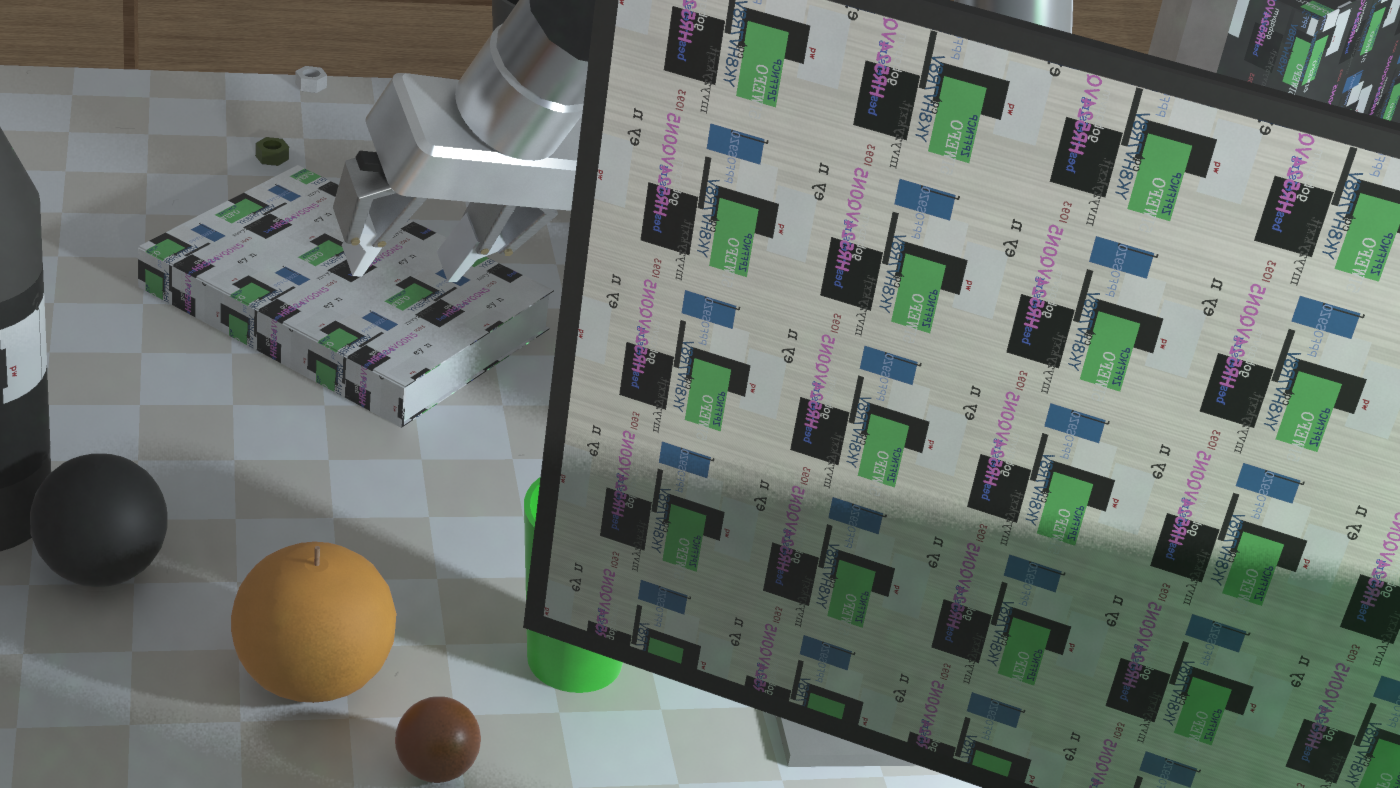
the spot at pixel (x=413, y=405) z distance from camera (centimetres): 128.4
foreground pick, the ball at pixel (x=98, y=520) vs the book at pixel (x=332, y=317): ball
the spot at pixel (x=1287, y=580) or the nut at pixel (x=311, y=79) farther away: nut at pixel (x=311, y=79)
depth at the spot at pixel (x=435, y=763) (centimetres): 103.6
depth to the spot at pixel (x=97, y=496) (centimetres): 109.9
